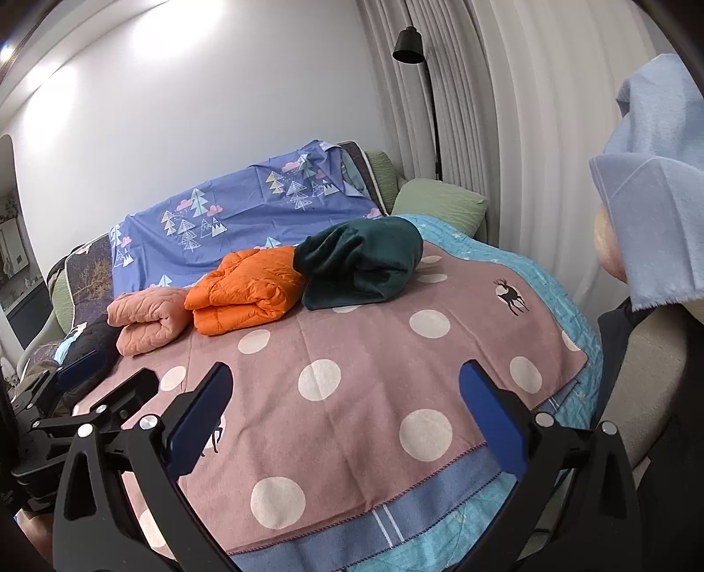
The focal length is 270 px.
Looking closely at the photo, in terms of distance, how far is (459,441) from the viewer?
26.5 cm

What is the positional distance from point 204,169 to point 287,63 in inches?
30.46

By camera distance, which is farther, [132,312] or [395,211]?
[395,211]

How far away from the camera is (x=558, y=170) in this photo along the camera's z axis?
23.62 inches

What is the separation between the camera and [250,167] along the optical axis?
1.12 meters

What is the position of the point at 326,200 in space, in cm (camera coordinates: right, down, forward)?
(-10.7, -39.0, 116.5)

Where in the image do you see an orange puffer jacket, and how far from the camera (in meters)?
(247,291), 0.499 meters

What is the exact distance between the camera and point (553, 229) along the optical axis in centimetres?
71.2

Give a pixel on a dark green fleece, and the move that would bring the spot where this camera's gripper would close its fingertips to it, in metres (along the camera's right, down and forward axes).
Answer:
(360,266), offset (0.018, -0.076, 0.379)

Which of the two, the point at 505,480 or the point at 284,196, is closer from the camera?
the point at 505,480

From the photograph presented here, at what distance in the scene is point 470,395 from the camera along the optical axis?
0.322ft

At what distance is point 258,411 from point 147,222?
118.8 centimetres

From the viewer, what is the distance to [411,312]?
18.41 inches

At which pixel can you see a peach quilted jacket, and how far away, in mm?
[148,319], 483 mm

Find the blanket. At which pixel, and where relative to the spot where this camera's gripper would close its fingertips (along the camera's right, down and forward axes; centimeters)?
(352, 379), offset (0.2, 9.2, 23.5)

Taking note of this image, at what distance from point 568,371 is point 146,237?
1.55 meters

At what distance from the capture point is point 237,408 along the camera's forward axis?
345mm

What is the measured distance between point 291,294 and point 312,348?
14.8 centimetres

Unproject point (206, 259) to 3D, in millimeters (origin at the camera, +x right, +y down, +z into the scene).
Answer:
(-628, -121, 1054)

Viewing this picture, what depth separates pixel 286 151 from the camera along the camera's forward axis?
4.240 feet

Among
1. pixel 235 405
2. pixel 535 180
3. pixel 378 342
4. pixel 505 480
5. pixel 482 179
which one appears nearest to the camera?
pixel 505 480
